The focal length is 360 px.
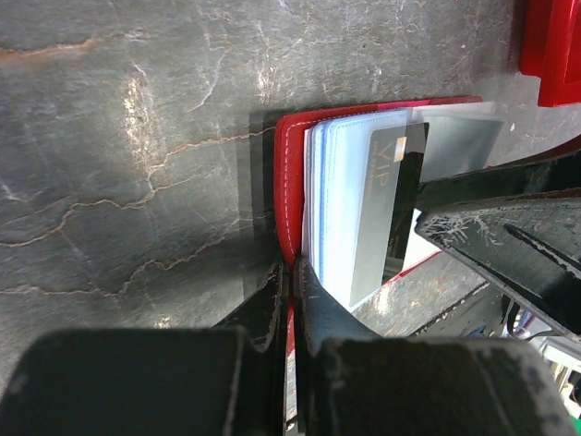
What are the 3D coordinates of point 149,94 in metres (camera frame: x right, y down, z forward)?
(-0.039, -0.034, 0.099)

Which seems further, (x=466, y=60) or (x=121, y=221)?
(x=466, y=60)

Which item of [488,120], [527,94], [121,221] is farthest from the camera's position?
[527,94]

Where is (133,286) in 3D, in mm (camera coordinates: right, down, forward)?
(-50, 22, 115)

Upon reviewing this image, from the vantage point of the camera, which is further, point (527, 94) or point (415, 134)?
point (527, 94)

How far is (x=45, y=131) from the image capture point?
0.087m

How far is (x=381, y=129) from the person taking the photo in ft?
0.486

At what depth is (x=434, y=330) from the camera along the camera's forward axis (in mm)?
301

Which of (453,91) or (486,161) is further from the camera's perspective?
(486,161)

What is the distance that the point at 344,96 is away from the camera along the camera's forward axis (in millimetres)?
146

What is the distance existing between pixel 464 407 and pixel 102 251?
0.103m

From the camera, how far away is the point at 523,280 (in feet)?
0.517

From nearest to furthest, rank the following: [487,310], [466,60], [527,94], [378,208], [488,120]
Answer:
[378,208]
[466,60]
[488,120]
[527,94]
[487,310]

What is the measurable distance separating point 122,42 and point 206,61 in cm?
2.3

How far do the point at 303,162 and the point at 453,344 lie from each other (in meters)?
0.104

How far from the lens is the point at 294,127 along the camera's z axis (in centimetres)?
12.2

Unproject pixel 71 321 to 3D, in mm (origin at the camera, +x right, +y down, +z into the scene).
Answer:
(-64, 30, 106)

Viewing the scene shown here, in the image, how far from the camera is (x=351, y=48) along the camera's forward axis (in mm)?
140

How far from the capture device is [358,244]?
0.536 ft

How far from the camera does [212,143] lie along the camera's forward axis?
0.382 ft

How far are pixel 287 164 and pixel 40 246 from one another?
75 mm

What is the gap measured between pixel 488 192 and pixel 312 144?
0.368ft

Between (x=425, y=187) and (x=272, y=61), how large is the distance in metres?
0.111
